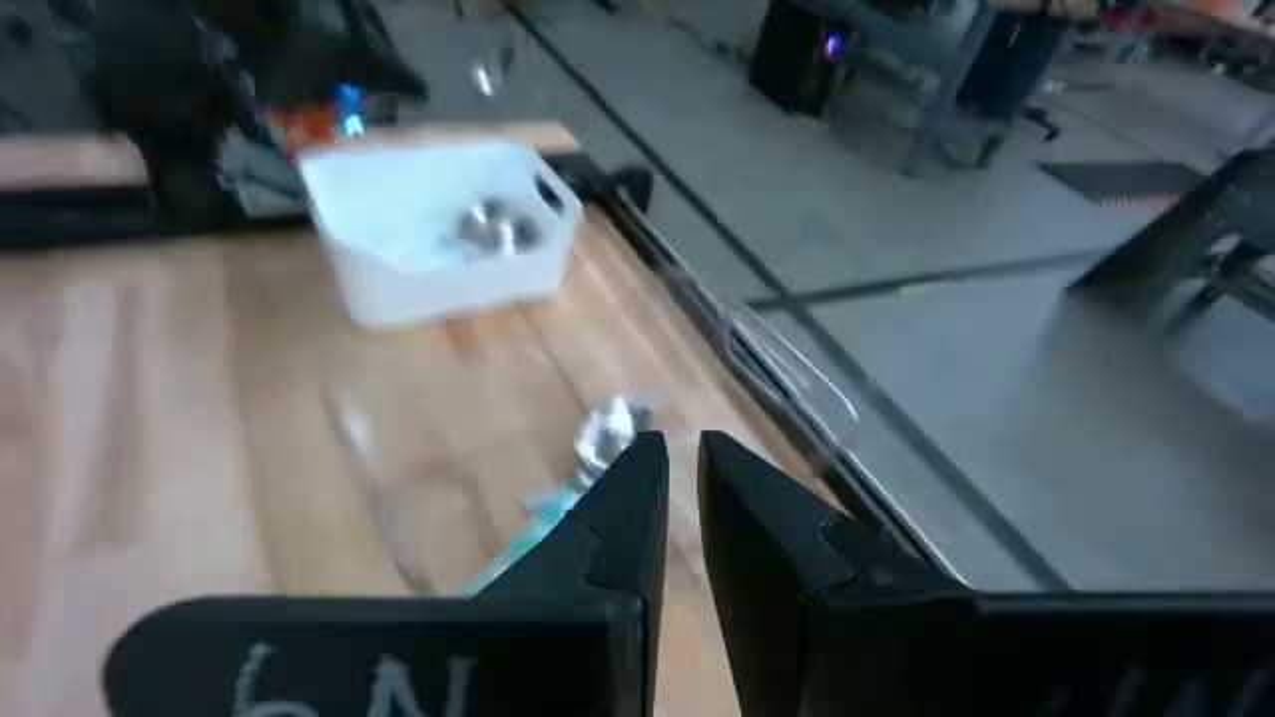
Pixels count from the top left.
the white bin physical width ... 19 centimetres.
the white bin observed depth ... 56 centimetres.
